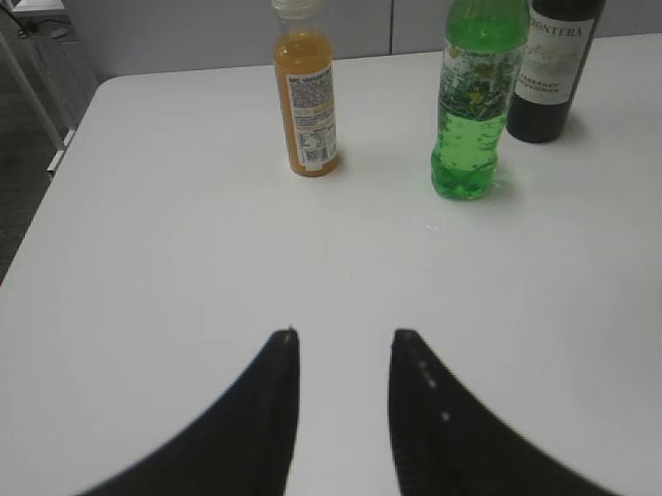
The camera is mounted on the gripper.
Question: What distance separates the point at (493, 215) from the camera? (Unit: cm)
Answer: Roughly 48.1 centimetres from the viewpoint.

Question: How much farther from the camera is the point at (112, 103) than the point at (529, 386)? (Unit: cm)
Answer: 26.3 centimetres farther.

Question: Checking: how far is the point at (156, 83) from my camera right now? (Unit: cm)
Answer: Close to 65.6 centimetres.

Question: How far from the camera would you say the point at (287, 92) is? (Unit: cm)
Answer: I'd estimate 45.2 centimetres.

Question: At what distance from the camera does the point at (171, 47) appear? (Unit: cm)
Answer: 65.5 centimetres, roughly.

